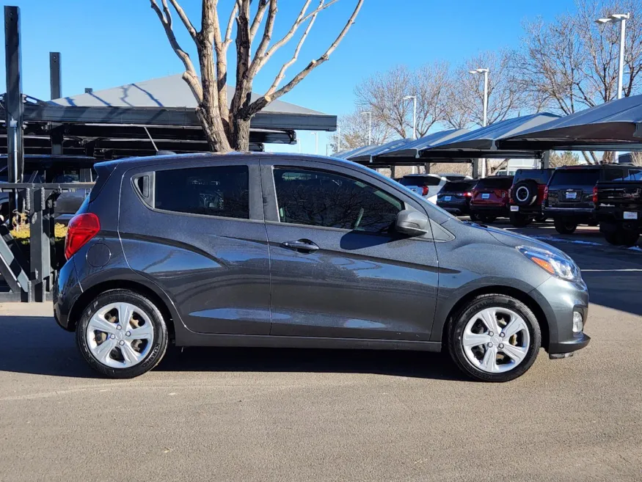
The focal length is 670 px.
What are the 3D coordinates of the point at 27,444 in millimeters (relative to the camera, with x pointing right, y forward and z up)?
(-1713, 3920, -1186)

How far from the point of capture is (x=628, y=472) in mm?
3559

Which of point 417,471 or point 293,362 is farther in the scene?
point 293,362

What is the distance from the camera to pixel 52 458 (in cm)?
371

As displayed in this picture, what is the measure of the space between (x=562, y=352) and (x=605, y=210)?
10111 mm

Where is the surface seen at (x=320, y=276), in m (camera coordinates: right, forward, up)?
(-0.01, 4.90, -0.26)

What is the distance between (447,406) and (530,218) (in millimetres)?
18357

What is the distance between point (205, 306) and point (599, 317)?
15.4ft

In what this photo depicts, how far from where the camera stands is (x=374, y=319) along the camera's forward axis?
4961mm

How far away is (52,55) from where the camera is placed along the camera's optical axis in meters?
20.6

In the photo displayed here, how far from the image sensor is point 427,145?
29.2m

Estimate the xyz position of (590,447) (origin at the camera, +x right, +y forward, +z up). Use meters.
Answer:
(1.55, 3.87, -1.19)

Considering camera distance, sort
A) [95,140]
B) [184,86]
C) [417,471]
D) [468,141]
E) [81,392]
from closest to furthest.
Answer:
[417,471], [81,392], [184,86], [95,140], [468,141]

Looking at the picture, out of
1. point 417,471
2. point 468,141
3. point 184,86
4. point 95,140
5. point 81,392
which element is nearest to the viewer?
point 417,471

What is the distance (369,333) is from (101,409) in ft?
6.36

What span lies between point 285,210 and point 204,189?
645 millimetres

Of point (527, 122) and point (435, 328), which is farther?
point (527, 122)

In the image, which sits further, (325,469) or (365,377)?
(365,377)

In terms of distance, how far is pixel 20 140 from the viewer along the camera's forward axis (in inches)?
479

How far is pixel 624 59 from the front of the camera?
98.6ft

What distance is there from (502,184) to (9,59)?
1562cm

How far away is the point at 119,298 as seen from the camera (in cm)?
497

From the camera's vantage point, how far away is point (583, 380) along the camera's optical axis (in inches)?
203
